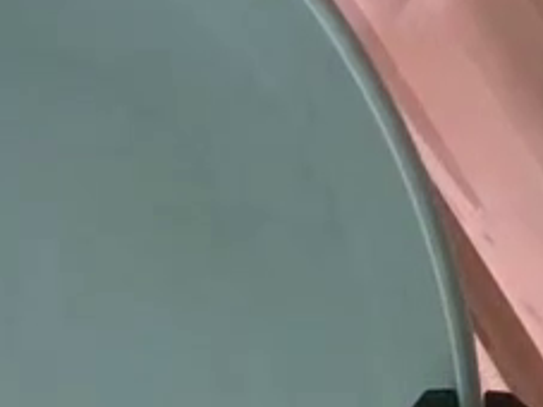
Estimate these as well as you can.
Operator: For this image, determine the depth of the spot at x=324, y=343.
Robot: 122 mm
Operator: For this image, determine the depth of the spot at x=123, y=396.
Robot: 147 mm
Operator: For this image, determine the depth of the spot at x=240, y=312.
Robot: 132 mm
